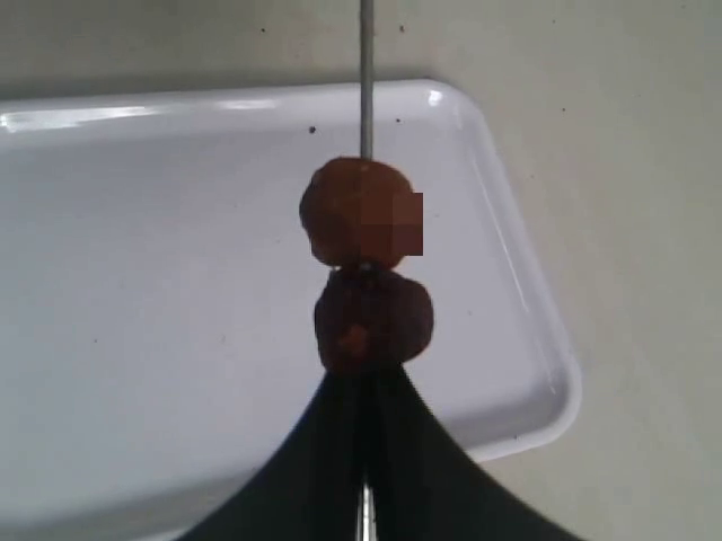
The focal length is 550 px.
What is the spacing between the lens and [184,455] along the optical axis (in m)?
0.216

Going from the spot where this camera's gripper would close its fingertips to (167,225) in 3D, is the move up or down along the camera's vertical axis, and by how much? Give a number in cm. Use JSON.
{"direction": "up", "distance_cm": 4.4}

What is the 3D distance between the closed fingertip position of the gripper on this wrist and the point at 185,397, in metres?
0.129

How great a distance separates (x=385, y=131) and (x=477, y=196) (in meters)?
0.060

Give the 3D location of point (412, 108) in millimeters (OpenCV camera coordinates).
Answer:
(29, -77, 302)

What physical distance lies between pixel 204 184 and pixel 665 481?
0.829ft

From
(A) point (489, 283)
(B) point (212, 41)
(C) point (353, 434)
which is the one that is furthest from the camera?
(B) point (212, 41)

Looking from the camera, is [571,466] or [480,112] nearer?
[571,466]

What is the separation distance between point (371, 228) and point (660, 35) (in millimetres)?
369

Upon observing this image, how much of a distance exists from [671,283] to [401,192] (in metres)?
0.251

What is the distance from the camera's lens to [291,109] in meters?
0.284

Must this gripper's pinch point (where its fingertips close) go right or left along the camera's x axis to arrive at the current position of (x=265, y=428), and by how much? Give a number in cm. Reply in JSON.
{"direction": "left", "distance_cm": 3.9}

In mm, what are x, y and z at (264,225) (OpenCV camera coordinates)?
(-44, -11, 259)

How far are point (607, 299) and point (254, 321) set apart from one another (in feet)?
0.590

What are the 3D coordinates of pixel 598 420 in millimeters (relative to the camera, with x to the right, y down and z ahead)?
(111, 80, 261)

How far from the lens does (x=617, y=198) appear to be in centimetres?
31.6

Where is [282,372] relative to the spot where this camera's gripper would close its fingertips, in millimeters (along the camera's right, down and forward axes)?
(-34, 18, 116)

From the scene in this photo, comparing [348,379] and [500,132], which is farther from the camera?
[500,132]

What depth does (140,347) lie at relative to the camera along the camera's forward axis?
0.746ft

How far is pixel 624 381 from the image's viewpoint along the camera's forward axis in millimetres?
272

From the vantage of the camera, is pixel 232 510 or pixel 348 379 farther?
pixel 348 379

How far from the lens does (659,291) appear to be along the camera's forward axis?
0.976 feet

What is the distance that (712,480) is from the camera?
262 millimetres

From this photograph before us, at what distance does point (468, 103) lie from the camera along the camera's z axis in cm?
30.6

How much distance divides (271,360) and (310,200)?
140 mm

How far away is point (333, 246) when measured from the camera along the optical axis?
10.7cm

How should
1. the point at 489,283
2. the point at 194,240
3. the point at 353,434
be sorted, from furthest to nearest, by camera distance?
the point at 489,283
the point at 194,240
the point at 353,434
